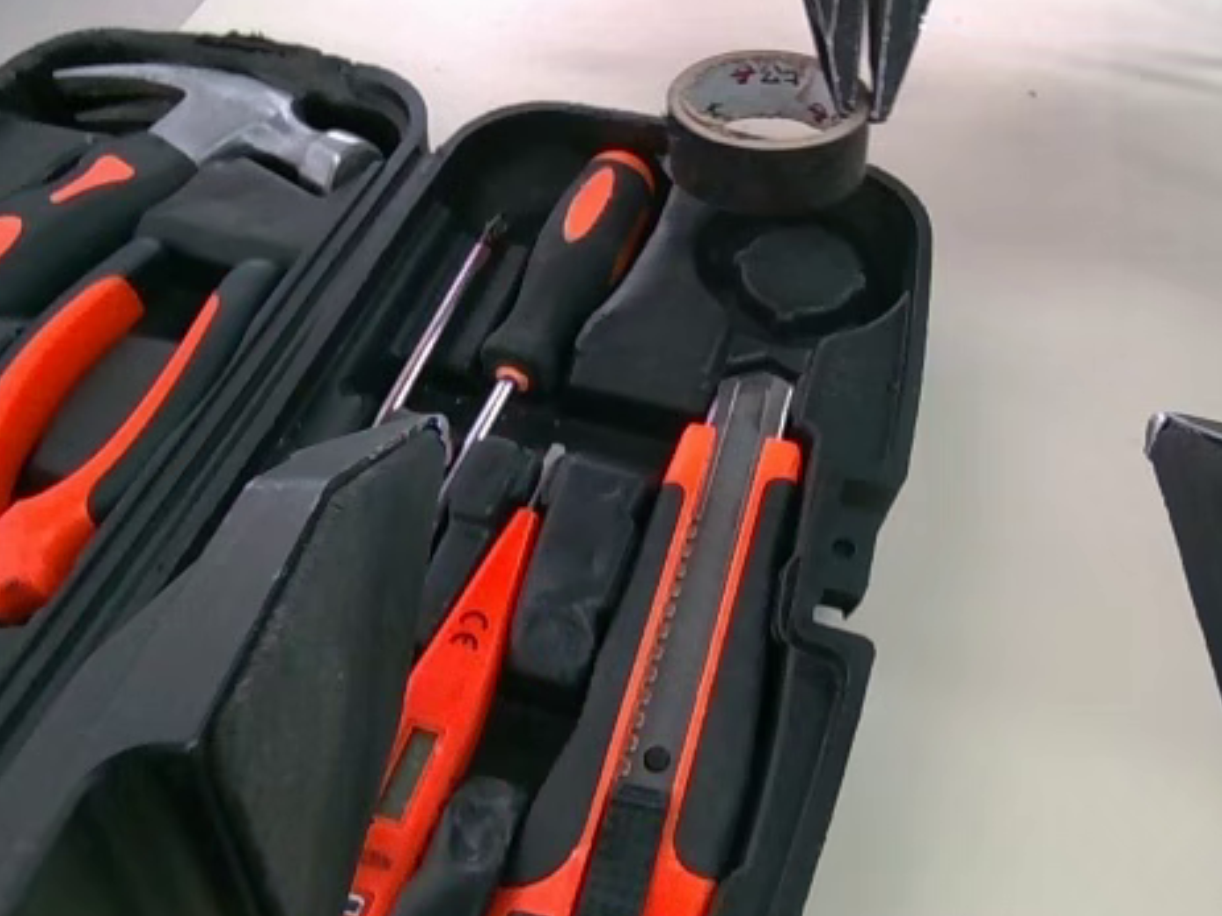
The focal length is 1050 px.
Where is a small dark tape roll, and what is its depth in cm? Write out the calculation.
Position in the image: (769, 122)
Opposite edges: (669, 133), (867, 133)
Apparent size = 867 - 669 = 198 px
Real size ~ 5.0 cm
Depth = focal length * real size / apparent size = 1050 * 5.0 / 198 = 26.5 cm
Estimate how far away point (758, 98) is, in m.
0.278
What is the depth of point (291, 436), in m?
0.235
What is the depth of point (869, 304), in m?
0.271
